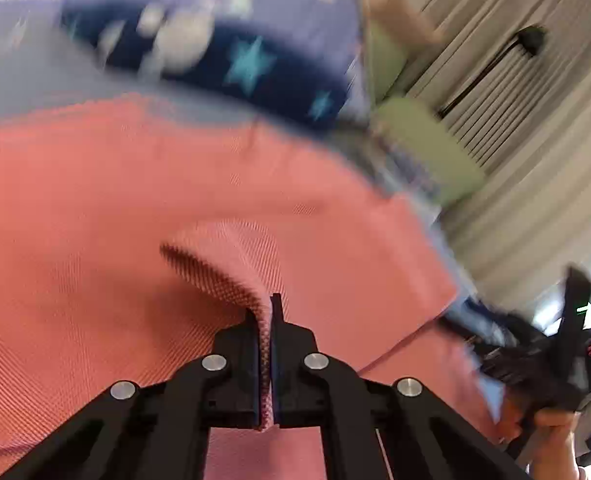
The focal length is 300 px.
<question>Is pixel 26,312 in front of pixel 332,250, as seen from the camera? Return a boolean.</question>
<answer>True</answer>
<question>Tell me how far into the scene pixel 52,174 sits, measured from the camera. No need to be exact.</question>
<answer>~116mm.</answer>
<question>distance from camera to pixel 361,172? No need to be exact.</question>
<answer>~385mm.</answer>
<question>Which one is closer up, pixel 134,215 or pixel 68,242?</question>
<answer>Pixel 68,242.</answer>
